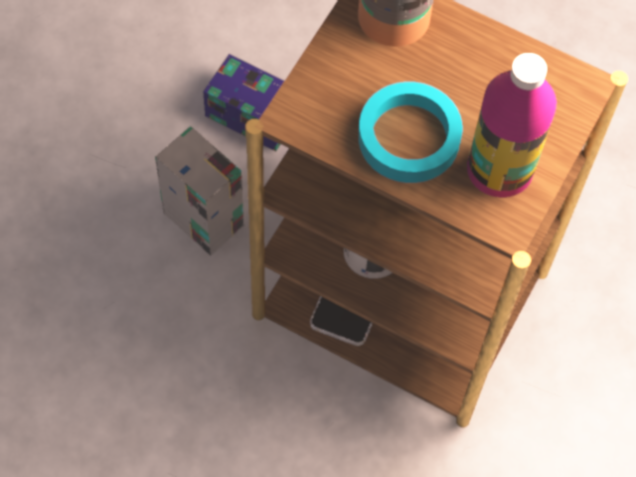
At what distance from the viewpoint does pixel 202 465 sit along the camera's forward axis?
187.7 centimetres

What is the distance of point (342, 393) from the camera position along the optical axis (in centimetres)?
192.3

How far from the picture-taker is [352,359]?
193.2 centimetres

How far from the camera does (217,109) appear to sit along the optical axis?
2.054 metres

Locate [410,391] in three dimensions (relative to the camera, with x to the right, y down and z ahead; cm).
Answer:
(11.9, 19.5, 191.6)

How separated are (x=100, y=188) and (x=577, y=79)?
0.753 m

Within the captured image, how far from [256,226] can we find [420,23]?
1.044 feet

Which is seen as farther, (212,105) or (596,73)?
(212,105)

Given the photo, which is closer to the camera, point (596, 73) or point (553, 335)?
point (596, 73)

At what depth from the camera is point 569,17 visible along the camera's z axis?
2.178 meters

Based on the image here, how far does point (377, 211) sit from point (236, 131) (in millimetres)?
472

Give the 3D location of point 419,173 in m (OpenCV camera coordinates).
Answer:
(0.100, -0.064, 1.475)

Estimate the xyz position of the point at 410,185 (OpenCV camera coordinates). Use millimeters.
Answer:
(93, -53, 1491)

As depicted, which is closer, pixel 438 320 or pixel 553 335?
pixel 438 320

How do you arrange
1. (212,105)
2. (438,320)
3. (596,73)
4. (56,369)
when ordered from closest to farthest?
(596,73), (438,320), (56,369), (212,105)

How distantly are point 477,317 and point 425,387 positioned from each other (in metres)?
0.173

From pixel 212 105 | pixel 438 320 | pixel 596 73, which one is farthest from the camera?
pixel 212 105

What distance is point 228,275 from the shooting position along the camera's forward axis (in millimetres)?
1989

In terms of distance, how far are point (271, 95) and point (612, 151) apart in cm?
48.1

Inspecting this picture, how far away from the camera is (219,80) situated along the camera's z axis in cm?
203.6

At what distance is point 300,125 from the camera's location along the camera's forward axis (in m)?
1.517

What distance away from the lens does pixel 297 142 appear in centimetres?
150.8

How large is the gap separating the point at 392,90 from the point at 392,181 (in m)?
0.093
